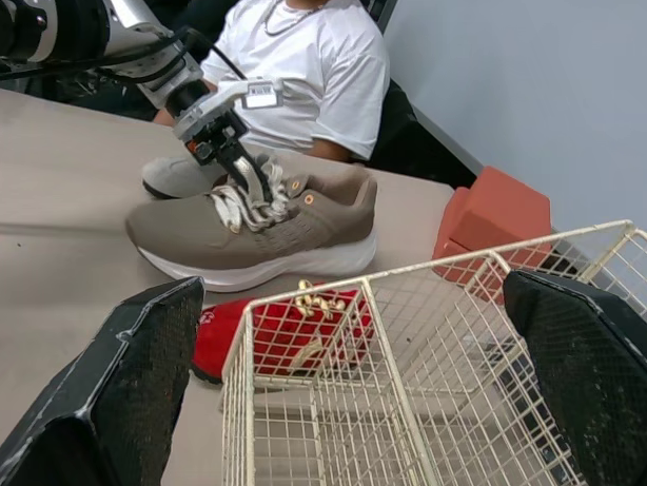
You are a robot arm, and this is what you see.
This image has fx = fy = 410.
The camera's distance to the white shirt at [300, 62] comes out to 887 millimetres.
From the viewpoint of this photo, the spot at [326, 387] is 310 millimetres away.
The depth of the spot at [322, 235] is 390 millimetres.
